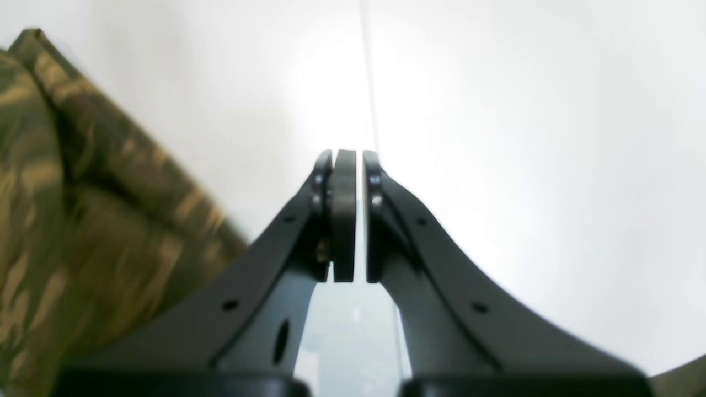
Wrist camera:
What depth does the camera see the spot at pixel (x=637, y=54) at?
21.3 cm
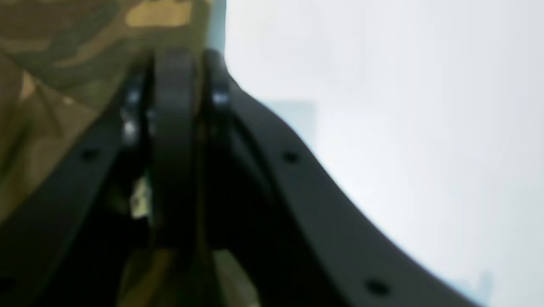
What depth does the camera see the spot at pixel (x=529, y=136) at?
16.8 cm
